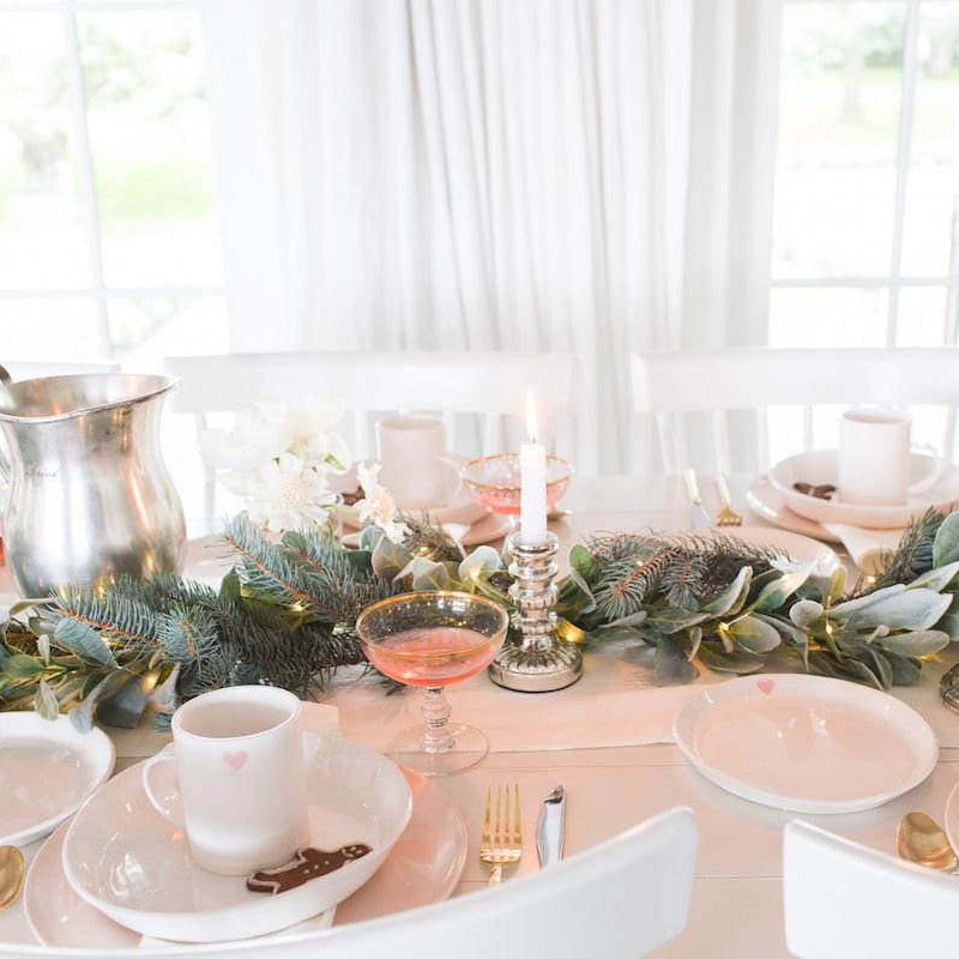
depth check: the silver pitcher beyond the white ceramic dish at 378,896? True or false? Answer: True
Quick one: depth of the white mug with pink heart at 235,778 in m? No need to be exact. Answer: In this image, the depth of the white mug with pink heart at 235,778 is roughly 1.1 metres.
From this vantage point, how far off is pixel 585,567 in m? No need to be exact. Answer: The distance from the camera to pixel 585,567 comes out to 1.4 metres.
Which is nearer in depth, the pink drinking glass at 433,665 or pixel 290,501? Answer: Between the pink drinking glass at 433,665 and pixel 290,501, the lens is nearest to the pink drinking glass at 433,665.
How far is pixel 223,635 from where the picture was taken in m? No need to be exact. Answer: The camera depth at pixel 223,635 is 1.3 metres.
How far back from the lens is pixel 715,810 in m? No need to be exact. Answer: The z-distance from the camera to pixel 715,810 is 1.2 metres.
